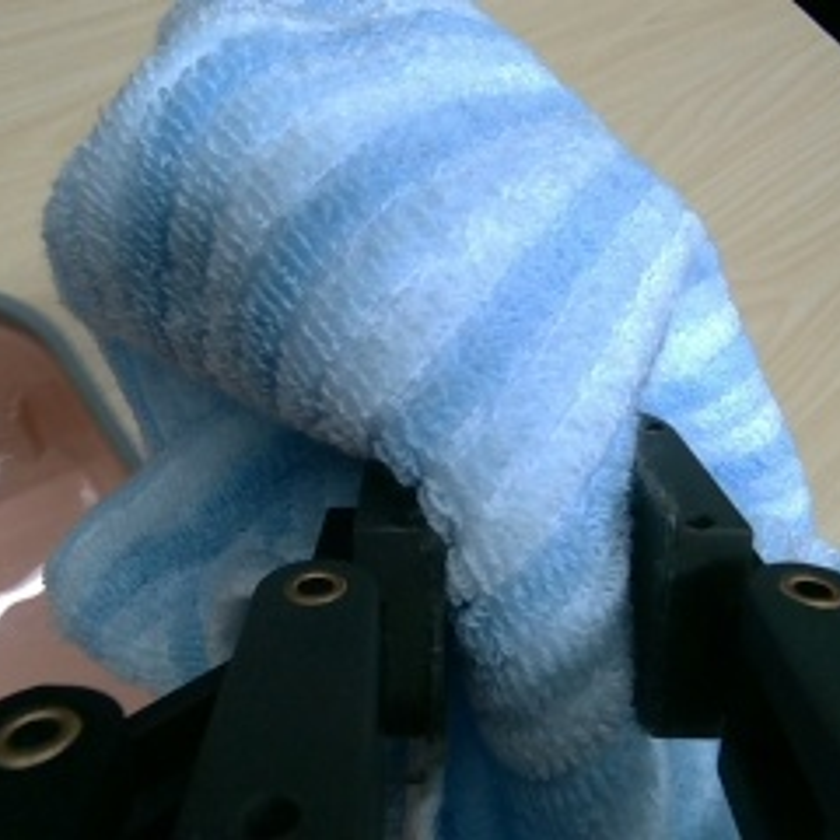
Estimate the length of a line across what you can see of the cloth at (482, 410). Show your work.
True size: about 10.8 cm
Edge pixels: (96, 652), (720, 263)
Size in pixels = sqrt((720 - 96)^2 + (652 - 263)^2) = 735 px
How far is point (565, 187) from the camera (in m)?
0.09
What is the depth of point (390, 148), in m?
0.08
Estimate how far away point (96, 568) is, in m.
0.11
